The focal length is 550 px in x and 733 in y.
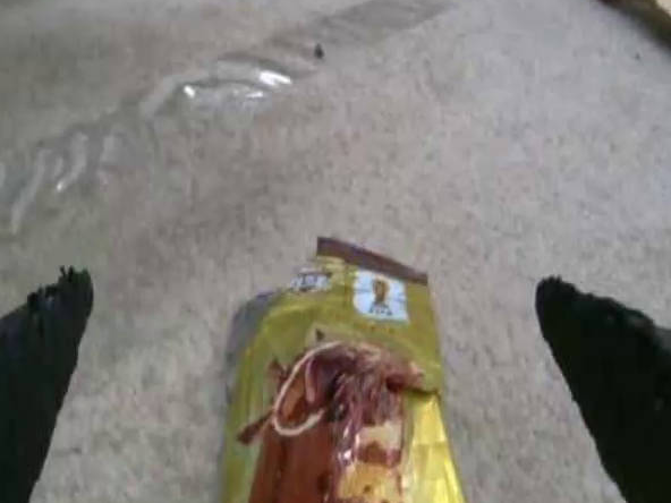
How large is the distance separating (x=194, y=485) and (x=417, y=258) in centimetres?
13.5

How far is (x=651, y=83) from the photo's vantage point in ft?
1.529

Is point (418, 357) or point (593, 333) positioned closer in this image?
point (593, 333)

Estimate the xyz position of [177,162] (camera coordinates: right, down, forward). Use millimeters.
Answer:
(-82, -34, 279)

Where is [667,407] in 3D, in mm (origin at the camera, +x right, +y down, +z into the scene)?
(52, 19, 93)

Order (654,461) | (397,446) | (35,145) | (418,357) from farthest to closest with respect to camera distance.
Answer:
(35,145) > (418,357) > (397,446) > (654,461)

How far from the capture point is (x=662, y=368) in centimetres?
9.5

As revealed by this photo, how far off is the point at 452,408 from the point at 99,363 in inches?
5.07

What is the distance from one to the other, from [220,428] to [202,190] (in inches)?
4.40

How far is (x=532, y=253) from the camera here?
0.923 ft

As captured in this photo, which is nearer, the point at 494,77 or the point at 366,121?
the point at 366,121

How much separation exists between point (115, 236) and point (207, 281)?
0.151ft

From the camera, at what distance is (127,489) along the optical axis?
0.525 ft

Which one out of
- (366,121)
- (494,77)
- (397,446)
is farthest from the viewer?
(494,77)

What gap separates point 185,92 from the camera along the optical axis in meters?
0.328

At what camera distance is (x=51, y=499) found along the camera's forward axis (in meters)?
0.153

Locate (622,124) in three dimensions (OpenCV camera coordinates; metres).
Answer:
(0.193, -0.064, 0.403)

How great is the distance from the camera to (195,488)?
165mm

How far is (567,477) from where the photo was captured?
196 millimetres

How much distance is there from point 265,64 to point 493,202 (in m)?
0.164

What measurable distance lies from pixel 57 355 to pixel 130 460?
79 mm

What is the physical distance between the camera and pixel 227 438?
0.551ft
